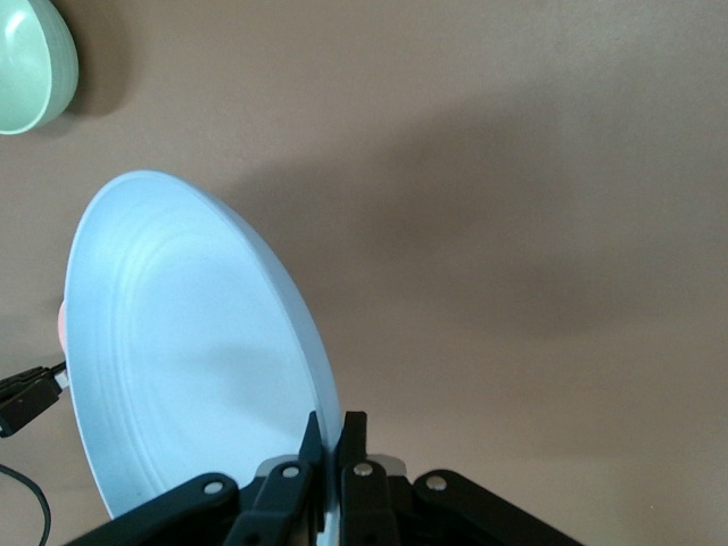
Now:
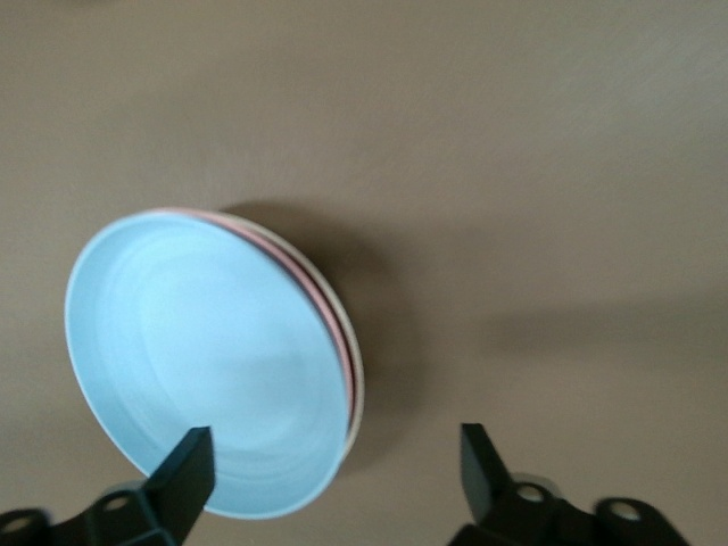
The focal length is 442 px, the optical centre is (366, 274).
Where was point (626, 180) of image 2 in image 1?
[366, 232]
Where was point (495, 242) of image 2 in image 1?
[307, 267]
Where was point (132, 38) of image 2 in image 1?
[76, 154]
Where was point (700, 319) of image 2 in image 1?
[416, 304]
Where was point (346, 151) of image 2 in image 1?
hidden
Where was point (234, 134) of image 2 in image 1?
hidden
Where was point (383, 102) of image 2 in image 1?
[232, 191]
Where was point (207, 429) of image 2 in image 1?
on the gripper
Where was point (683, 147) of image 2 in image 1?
[390, 215]
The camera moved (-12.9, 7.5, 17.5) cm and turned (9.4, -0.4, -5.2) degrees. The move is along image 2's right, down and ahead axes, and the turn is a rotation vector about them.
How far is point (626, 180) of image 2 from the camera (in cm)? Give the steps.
Same point in image 1: (366, 232)
Lens distortion: small
Without the rotation = (366, 232) rotated by (-9.4, 0.4, 5.2) degrees = (370, 305)
Shift in x = 370 - 626 = -256 px
Pixels from centre = 370 - 366 = 4 px
Depth = (focal length * move right - pixels from centre * move ahead) / shift = (442 * (-12.9) - 4 * 17.5) / (-256) = (-5701.8 - 70) / (-256) = -5771.8 / (-256) = 22.5 cm
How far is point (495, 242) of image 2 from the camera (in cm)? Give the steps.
Same point in image 1: (307, 267)
Lens distortion: small
Without the rotation = (307, 267) rotated by (-9.4, 0.4, 5.2) degrees = (307, 335)
Shift in x = 307 - 495 = -188 px
Pixels from centre = 307 - 366 = -59 px
Depth = (focal length * move right - pixels from centre * move ahead) / shift = (442 * (-12.9) - (-59) * 17.5) / (-188) = (-5701.8 - (-1032.5)) / (-188) = -4669.3 / (-188) = 24.8 cm
